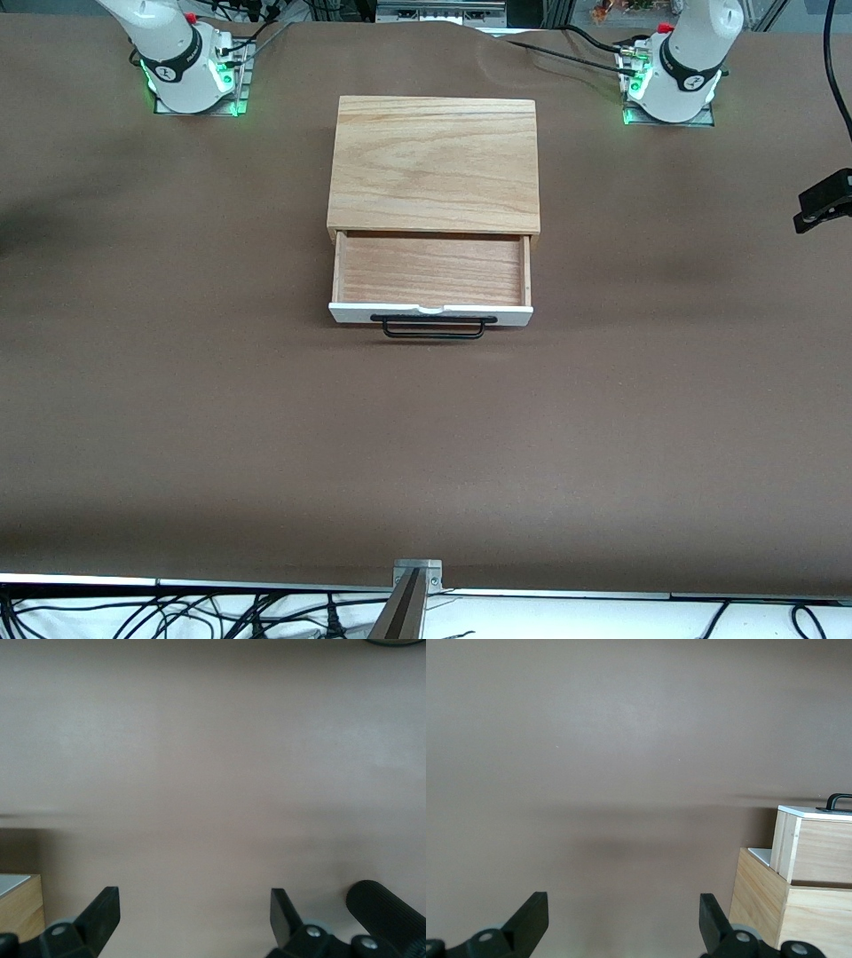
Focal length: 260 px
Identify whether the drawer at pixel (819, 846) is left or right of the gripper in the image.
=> From what I can see, right.
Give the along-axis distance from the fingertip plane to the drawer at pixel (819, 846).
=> That'd be 29.4 centimeters.
